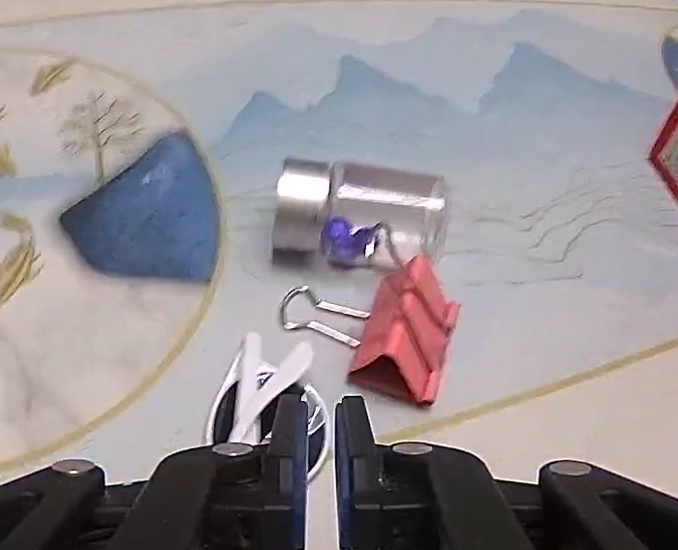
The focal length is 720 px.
What's the depth of the spot at pixel [502, 102] in this frame?
a: 26.5 centimetres
b: 41.4 centimetres
Answer: b
Tell me the distance between the camera and the spot at pixel [219, 50].
a: 39.0 centimetres
b: 4.3 centimetres
c: 8.9 centimetres
d: 18.6 centimetres
Answer: a
Identify the one closer to the camera: the spot at pixel [201, 179] or the spot at pixel [439, 471].
a: the spot at pixel [201, 179]
b: the spot at pixel [439, 471]
Answer: b
Give me the range from the camera to the spot at pixel [6, 69].
a: 10.7 centimetres
b: 62.8 centimetres
c: 19.3 centimetres
d: 34.8 centimetres
Answer: d
please estimate depth for the spot at pixel [570, 419]
a: 56.0 centimetres
b: 28.1 centimetres
Answer: b
Report the depth value at the spot at pixel [552, 347].
a: 30.3 centimetres
b: 14.5 centimetres
c: 63.2 centimetres
Answer: a
